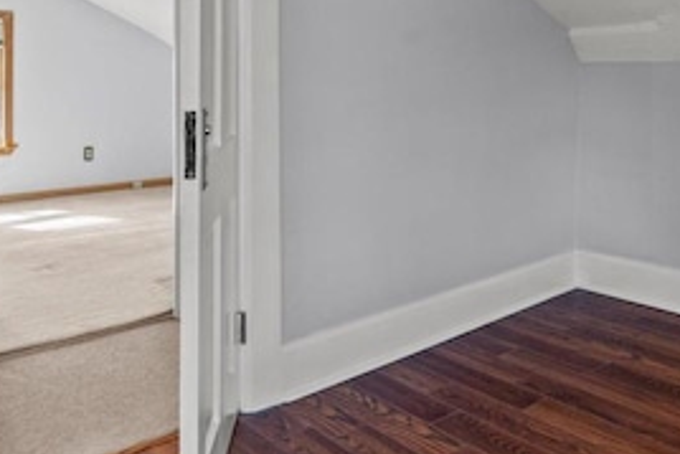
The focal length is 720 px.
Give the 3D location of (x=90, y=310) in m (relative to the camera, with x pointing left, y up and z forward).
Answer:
(1.06, -0.34, 3.72)

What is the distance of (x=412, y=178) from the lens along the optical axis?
2756 mm

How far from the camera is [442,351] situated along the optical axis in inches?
111

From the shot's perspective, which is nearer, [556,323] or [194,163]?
[194,163]

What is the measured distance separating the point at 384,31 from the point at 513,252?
1193mm

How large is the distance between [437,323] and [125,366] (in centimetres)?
113

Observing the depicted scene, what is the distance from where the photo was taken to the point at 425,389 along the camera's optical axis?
2.50 metres

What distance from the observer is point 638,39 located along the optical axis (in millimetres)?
2862

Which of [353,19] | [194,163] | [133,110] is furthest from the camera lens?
[133,110]

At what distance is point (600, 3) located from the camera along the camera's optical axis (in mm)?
2786

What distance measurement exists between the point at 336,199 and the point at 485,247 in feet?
2.70

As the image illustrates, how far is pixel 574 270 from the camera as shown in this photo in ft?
11.2

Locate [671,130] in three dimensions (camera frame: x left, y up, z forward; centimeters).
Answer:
(-144, 40, 290)

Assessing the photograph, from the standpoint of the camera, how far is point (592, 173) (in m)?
3.29

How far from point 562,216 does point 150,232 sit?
10.4 ft

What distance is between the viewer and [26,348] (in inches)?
128

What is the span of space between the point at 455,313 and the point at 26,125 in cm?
539

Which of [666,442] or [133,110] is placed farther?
[133,110]

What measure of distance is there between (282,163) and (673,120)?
1692mm

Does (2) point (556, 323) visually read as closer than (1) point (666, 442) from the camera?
No

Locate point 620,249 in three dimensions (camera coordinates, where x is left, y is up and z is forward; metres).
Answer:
(-1.31, -0.12, 3.22)

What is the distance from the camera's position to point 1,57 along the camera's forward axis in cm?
701

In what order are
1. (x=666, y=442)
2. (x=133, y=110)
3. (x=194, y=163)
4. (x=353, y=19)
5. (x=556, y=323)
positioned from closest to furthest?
(x=194, y=163) < (x=666, y=442) < (x=353, y=19) < (x=556, y=323) < (x=133, y=110)
